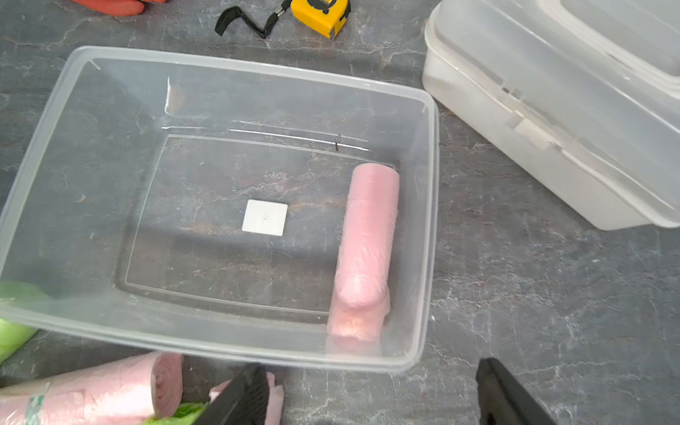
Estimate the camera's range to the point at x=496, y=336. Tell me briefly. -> Roughly 278 mm.
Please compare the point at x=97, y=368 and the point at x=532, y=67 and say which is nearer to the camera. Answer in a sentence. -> The point at x=532, y=67 is closer.
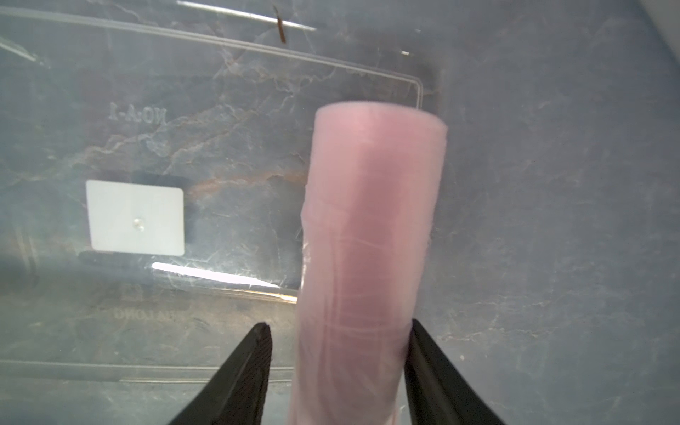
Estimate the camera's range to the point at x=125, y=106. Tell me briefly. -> Roughly 104 mm.
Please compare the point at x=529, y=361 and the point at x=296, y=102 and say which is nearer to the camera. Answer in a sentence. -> The point at x=296, y=102 is closer.
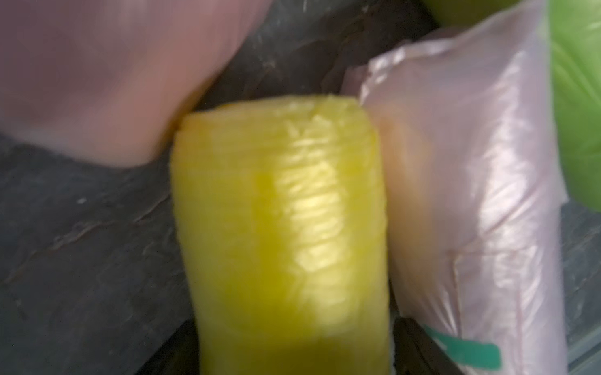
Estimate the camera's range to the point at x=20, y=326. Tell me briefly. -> Roughly 77 mm.
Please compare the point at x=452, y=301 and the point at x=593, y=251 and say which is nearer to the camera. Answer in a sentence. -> The point at x=452, y=301 is closer.
